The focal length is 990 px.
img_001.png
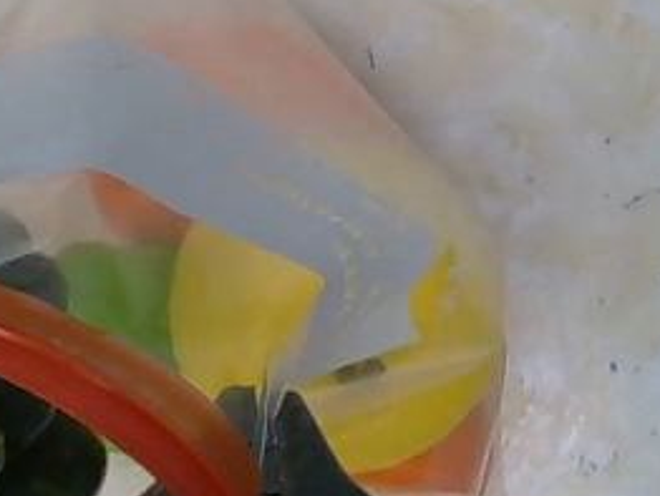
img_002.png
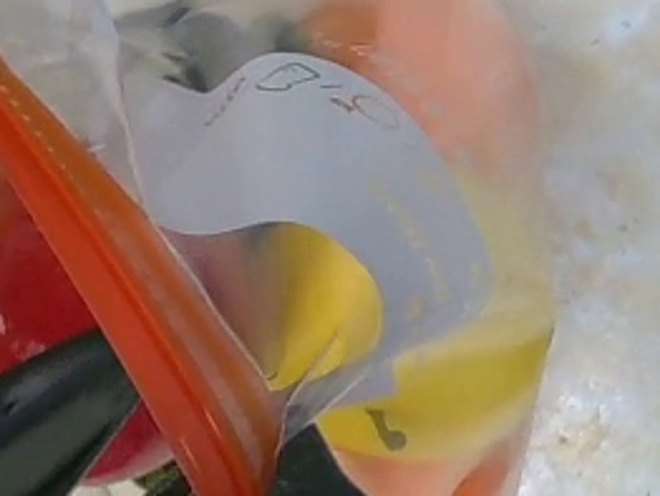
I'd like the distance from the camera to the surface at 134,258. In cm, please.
11.1
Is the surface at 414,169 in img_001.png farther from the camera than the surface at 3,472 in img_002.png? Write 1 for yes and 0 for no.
1
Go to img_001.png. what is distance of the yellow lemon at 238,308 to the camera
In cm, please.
25.9
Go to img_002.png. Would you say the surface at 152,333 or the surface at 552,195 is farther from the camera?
surface at 552,195
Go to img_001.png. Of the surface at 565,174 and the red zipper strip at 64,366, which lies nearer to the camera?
red zipper strip at 64,366
